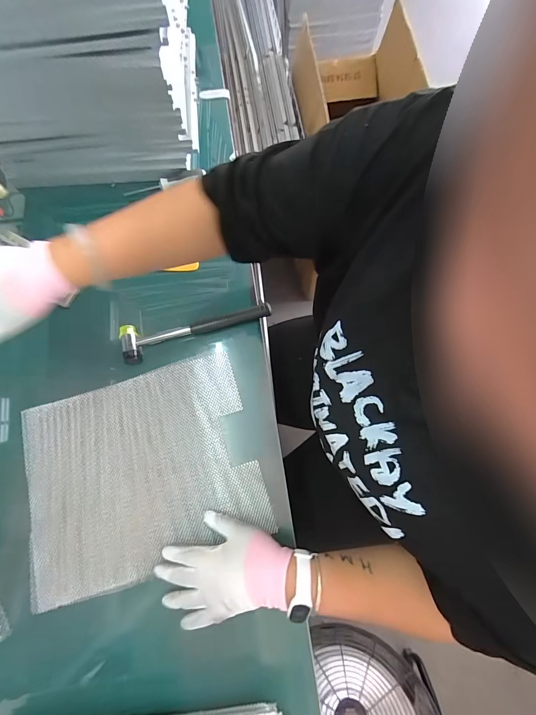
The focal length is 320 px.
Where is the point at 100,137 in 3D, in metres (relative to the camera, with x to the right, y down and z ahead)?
(-0.280, -0.367, 0.528)

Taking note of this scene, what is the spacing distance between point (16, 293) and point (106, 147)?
358 mm

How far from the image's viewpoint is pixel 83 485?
1.497 ft

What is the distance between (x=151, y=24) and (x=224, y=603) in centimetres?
69.4

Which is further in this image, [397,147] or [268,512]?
[268,512]

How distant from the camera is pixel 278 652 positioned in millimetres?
497

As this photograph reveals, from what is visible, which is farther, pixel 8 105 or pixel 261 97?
pixel 261 97

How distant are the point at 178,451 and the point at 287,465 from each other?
1.084ft

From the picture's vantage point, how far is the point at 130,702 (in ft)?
1.37

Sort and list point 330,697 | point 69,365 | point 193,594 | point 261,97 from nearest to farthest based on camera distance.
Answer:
point 193,594
point 69,365
point 330,697
point 261,97

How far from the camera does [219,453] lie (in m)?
0.47

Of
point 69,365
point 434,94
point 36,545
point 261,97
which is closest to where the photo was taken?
point 434,94

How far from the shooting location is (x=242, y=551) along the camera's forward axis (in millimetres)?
383

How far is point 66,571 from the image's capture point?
0.42 metres

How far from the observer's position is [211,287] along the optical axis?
37.06 inches

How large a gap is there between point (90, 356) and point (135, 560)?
0.42m

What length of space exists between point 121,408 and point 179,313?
1.932ft

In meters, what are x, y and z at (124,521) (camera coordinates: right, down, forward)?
(-0.202, 0.230, 0.443)

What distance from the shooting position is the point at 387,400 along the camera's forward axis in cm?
30.8

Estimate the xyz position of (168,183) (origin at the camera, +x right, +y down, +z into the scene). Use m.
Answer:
(-0.183, -0.322, 0.582)

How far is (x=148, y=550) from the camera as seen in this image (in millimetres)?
429

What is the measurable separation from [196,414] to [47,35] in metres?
0.50

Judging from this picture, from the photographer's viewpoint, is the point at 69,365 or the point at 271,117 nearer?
the point at 69,365
